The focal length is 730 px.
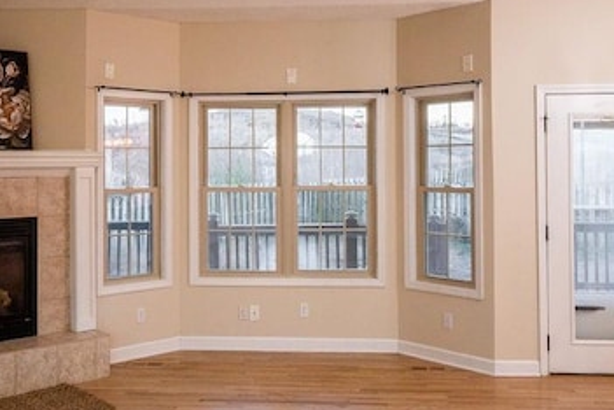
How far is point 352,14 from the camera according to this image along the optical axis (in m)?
5.77

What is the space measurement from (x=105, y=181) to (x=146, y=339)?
4.35 ft

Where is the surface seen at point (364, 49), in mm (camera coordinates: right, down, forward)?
(471, -1279, 5993)

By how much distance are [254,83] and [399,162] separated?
53.6 inches

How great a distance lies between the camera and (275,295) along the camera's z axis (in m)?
6.15

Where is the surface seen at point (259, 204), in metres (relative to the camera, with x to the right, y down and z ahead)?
(-0.41, -0.01, 6.22)

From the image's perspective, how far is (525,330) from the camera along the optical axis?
559cm

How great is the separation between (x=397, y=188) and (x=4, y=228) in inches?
122

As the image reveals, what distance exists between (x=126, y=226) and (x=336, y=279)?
1789 mm

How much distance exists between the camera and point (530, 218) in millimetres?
5535

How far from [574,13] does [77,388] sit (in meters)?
4.43

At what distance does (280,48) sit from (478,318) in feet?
8.60

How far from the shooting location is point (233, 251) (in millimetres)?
6219

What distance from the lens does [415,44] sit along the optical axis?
19.3ft

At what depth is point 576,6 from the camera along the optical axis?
212 inches

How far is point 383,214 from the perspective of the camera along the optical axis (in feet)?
20.0

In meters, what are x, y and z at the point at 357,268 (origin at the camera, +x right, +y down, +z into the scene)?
(0.42, 0.53, 6.26)

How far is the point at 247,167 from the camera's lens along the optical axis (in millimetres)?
6188
